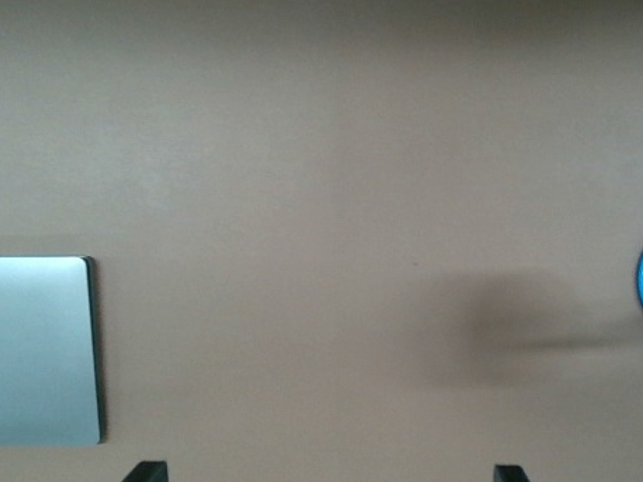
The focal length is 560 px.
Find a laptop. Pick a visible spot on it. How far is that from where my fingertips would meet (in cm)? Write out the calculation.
Where the fingertips would meet: at (335, 476), depth ≈ 16.4 cm
Laptop: at (5, 374), depth ≈ 60.4 cm
Forward = object depth − fingertip depth = 60.4 − 16.4 = 44.0 cm
Right of the fingertips ≈ -39.4 cm
Down from the fingertips ≈ 4.9 cm
Distance = √(forward² + right² + down²) = √(44.0² + (-39.4)² + 4.9²) = 59.3 cm
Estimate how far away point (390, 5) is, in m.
0.572
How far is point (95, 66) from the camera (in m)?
0.580
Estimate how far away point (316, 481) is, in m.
0.623
